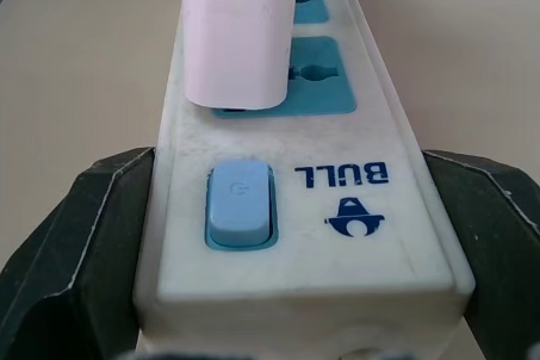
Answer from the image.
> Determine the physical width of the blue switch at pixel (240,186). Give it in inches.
0.4 in
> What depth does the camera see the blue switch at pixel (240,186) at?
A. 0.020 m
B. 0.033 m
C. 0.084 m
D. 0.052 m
C
